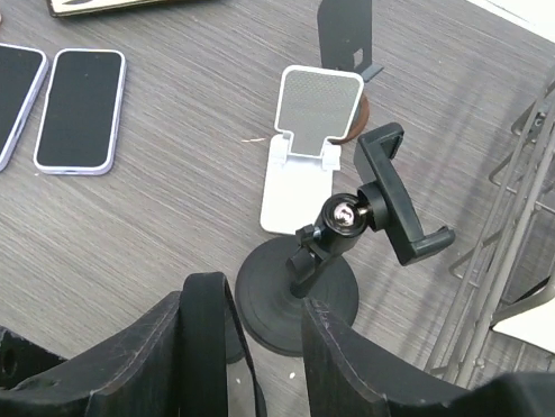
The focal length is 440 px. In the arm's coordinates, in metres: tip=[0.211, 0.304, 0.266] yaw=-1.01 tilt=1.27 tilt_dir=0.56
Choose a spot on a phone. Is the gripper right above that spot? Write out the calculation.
Phone: pixel (206, 379)
Spot straight below the gripper: (244, 386)
Error right in the image ≈ -0.009 m
Error up in the image ≈ -0.026 m
Image right, in the arm's axes = (cos(yaw), sin(yaw)) = (cos(-1.01), sin(-1.01)) = (0.532, -0.847)
Image up, in the arm's axes = (-sin(yaw), cos(yaw)) = (0.847, 0.532)
Move = error right × image right + error up × image up = -0.009 × (0.532, -0.847) + (-0.026) × (0.847, 0.532) = (-0.027, -0.006) m
Goal = tip + move = (0.211, 0.304) + (-0.027, -0.006) = (0.184, 0.298) m
Distance to move = √((-0.027)² + (-0.006)²) = 0.028 m
Lined up (within 0.02 m)? 0.028 ≥ 0.02, so no
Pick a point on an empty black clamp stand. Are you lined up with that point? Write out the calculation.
Empty black clamp stand: pixel (374, 209)
Spot straight below the gripper: (244, 386)
Error right in the image ≈ 0.069 m
Error up in the image ≈ 0.072 m
Image right, in the arm's axes = (cos(yaw), sin(yaw)) = (cos(-1.01), sin(-1.01)) = (0.532, -0.847)
Image up, in the arm's axes = (-sin(yaw), cos(yaw)) = (0.847, 0.532)
Move = error right × image right + error up × image up = 0.069 × (0.532, -0.847) + 0.072 × (0.847, 0.532) = (0.098, -0.020) m
Goal = tip + move = (0.211, 0.304) + (0.098, -0.020) = (0.309, 0.284) m
Distance to move = √(0.098² + (-0.020)²) = 0.100 m
Lined up (within 0.02 m)? 0.100 ≥ 0.02, so no
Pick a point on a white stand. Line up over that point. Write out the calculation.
White stand: pixel (312, 153)
Spot straight below the gripper: (244, 386)
Error right in the image ≈ 0.061 m
Error up in the image ≈ 0.202 m
Image right, in the arm's axes = (cos(yaw), sin(yaw)) = (cos(-1.01), sin(-1.01)) = (0.532, -0.847)
Image up, in the arm's axes = (-sin(yaw), cos(yaw)) = (0.847, 0.532)
Move = error right × image right + error up × image up = 0.061 × (0.532, -0.847) + 0.202 × (0.847, 0.532) = (0.204, 0.056) m
Goal = tip + move = (0.211, 0.304) + (0.204, 0.056) = (0.415, 0.360) m
Distance to move = √(0.204² + 0.056²) = 0.212 m
Lined up before the move (within 0.02 m)? 0.212 ≥ 0.02, so no
